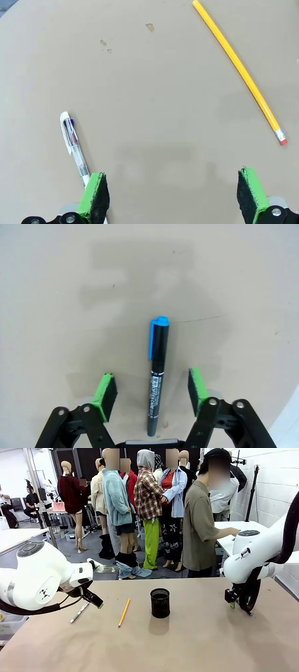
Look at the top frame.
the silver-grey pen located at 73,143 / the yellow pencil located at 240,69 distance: 201mm.
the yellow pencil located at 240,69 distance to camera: 236mm.
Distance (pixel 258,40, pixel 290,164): 138mm.
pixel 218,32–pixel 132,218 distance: 223mm.
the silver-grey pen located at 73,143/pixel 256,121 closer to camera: Pixel 256,121.
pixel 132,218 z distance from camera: 246mm.
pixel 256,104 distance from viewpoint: 233mm.
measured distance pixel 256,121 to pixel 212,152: 55mm.
